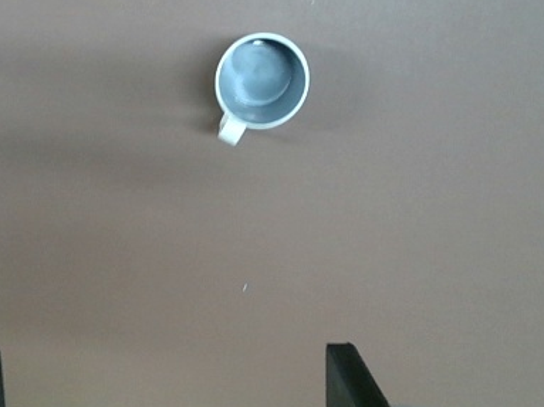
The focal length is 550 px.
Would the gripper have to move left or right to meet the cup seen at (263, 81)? right
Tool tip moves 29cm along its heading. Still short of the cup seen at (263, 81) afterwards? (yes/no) yes
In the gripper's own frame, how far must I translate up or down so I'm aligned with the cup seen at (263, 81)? up: 8.7cm
